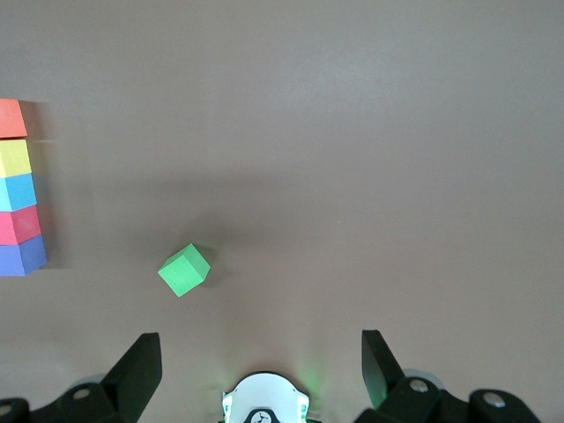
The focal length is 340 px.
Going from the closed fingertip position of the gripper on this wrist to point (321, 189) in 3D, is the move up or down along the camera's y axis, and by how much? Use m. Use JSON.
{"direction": "up", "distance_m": 0.102}

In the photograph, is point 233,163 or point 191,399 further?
point 191,399

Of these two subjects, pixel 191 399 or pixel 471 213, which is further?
pixel 191 399

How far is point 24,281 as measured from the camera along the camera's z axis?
0.681 metres

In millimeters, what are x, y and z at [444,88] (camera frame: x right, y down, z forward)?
(275, -213, 581)

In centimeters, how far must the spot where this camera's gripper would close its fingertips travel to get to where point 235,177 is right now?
48.2

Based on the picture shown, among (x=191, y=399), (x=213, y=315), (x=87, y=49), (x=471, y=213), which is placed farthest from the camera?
(x=191, y=399)

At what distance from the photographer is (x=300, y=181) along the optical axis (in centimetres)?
62.5

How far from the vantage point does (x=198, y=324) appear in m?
0.705

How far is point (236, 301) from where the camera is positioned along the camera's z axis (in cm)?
69.0

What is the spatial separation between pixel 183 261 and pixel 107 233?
0.177m

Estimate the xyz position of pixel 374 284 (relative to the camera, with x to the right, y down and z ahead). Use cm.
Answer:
(18.1, 14.2, 67.8)

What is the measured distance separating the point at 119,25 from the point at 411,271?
684mm

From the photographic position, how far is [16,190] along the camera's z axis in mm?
589

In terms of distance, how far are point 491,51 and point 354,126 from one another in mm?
254

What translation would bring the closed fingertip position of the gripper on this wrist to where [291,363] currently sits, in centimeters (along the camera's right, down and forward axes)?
(2.6, 26.3, 56.5)

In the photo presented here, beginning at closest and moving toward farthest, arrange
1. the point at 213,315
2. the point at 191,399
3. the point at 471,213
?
the point at 471,213 → the point at 213,315 → the point at 191,399

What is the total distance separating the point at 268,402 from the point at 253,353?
0.098 meters

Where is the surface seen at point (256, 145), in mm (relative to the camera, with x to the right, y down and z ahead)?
(-48, -119, 608)

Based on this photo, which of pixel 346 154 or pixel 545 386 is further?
pixel 545 386

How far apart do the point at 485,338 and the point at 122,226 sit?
2.532 feet

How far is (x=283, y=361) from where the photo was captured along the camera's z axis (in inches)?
28.66

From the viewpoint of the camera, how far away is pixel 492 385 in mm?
743

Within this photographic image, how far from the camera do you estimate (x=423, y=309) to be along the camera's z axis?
2.277 ft

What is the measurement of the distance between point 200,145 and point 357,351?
525 millimetres

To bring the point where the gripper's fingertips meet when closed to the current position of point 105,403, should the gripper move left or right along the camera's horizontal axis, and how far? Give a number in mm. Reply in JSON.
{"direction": "left", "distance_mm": 41}

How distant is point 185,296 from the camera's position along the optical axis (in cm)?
68.7
